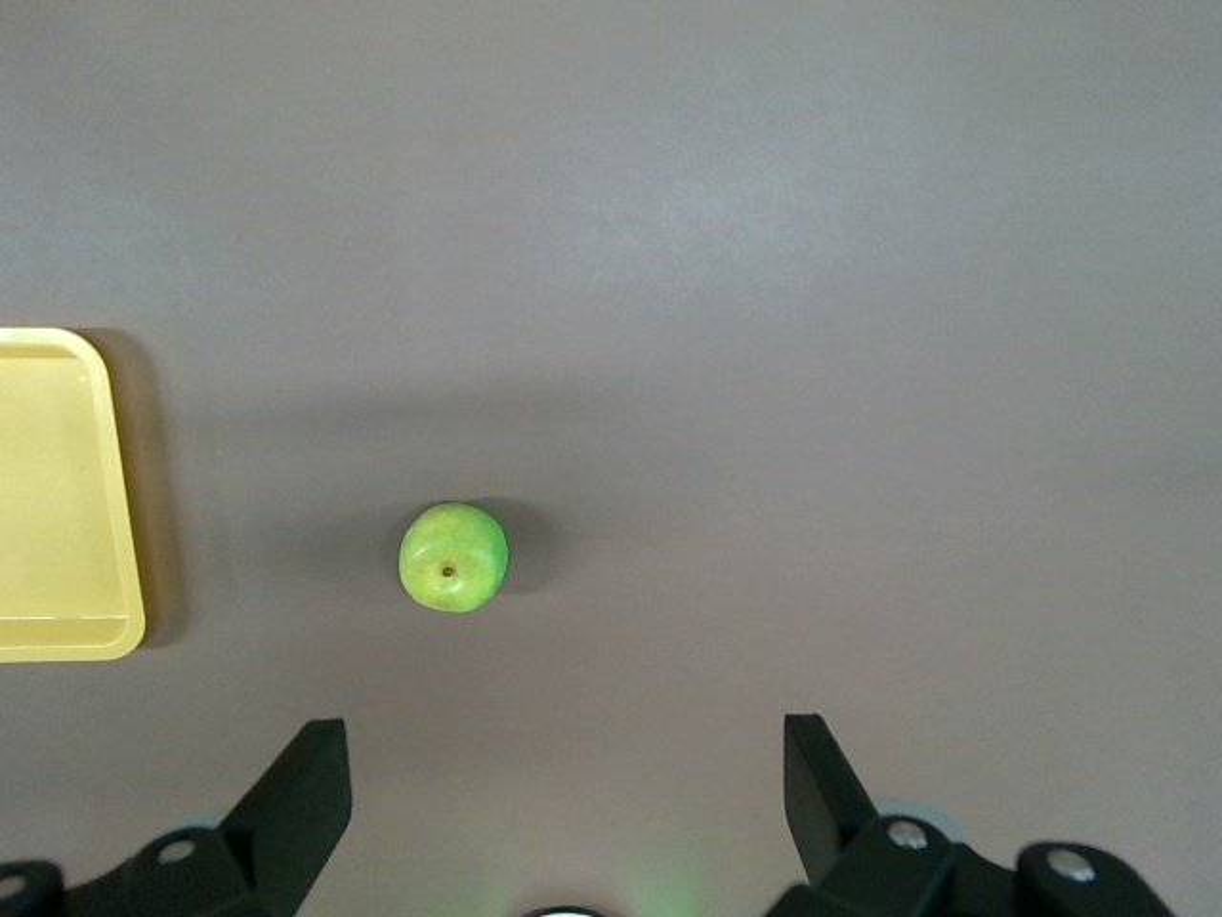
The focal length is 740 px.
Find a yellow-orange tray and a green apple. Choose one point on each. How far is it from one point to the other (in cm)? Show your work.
Yellow-orange tray: at (58, 495), depth ≈ 58.6 cm
Green apple: at (451, 556), depth ≈ 53.6 cm
Difference in the image plane ≈ 33.0 cm
Depth difference = 58.6 - 53.6 = 5.0 cm
Straight-line distance = √(difference in the image plane² + depth difference²) = √(33.0² + 5.0²) = 33.4 cm
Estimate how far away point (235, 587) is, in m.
0.609
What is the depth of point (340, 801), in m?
0.148
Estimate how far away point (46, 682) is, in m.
0.625
